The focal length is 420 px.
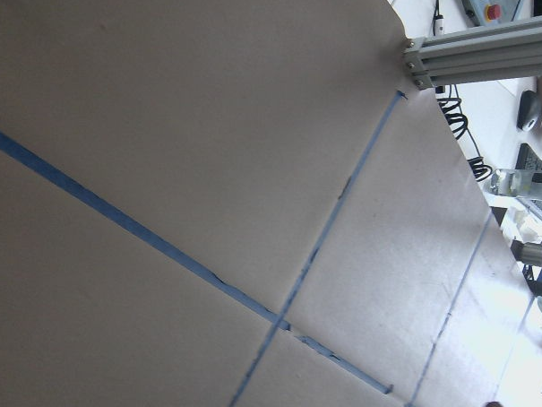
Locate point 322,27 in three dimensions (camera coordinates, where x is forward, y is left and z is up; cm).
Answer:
(45.5, -5.6, 19.1)

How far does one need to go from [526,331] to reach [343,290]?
800 mm

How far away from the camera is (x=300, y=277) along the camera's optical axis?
0.479 metres

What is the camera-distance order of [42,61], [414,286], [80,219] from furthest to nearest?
[414,286], [80,219], [42,61]

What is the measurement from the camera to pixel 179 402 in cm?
38.9

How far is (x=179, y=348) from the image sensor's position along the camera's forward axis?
38.2cm

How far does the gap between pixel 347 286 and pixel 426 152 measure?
245 millimetres

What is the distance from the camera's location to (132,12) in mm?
318

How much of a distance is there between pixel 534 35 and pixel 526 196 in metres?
0.683

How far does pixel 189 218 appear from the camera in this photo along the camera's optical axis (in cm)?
37.2

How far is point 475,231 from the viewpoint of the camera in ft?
2.568

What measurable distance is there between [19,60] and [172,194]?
5.78 inches

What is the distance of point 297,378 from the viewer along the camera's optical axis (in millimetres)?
498

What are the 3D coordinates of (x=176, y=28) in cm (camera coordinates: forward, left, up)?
(34.3, 7.8, 14.4)

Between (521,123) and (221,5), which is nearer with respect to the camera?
(221,5)

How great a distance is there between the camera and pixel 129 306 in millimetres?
344

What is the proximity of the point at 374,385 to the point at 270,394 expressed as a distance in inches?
8.65

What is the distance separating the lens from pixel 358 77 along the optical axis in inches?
19.86

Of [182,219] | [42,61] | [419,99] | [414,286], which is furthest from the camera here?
[414,286]

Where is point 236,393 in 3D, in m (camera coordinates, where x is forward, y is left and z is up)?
(0.436, 0.037, -0.200)

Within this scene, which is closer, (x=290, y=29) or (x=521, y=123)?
(x=290, y=29)

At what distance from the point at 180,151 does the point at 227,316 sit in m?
0.172

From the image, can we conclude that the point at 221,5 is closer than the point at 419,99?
Yes
